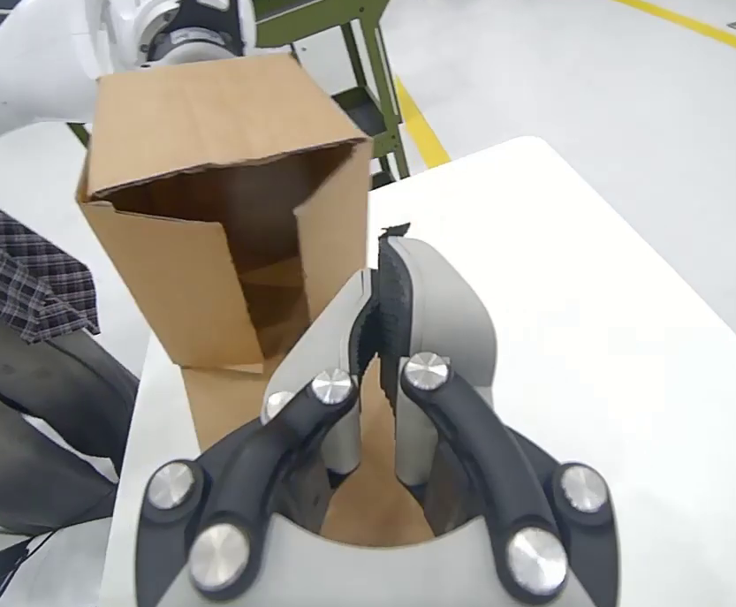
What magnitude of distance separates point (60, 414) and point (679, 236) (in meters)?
1.470

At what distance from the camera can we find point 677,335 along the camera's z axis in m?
0.347

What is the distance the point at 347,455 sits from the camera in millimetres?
86

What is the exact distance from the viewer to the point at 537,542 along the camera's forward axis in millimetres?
58

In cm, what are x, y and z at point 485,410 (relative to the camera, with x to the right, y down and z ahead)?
(2.0, 1.9, 7.5)

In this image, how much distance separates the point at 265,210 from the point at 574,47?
2.219m

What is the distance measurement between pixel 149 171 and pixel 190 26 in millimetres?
194

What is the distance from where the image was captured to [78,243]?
6.332 ft

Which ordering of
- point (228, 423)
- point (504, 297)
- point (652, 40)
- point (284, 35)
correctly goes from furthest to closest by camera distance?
point (652, 40) → point (284, 35) → point (504, 297) → point (228, 423)

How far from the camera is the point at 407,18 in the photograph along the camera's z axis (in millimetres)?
2553

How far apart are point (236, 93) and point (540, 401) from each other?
328mm

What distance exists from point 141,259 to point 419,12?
10.299 feet

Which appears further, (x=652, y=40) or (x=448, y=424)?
(x=652, y=40)

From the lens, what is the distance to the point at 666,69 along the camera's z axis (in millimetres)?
1497

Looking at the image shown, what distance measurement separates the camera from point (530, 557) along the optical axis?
0.056 m

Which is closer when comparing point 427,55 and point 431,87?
point 431,87

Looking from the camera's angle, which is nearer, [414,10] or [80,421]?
[80,421]

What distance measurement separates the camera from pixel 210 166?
126 mm

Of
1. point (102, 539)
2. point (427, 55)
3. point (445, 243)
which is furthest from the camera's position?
point (427, 55)

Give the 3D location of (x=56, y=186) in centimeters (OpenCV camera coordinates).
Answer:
(-178.9, -66.6, 238.0)

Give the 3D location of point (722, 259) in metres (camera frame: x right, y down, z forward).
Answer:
(0.919, -0.110, 0.992)

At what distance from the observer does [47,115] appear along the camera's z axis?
0.348 m

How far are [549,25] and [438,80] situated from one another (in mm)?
723
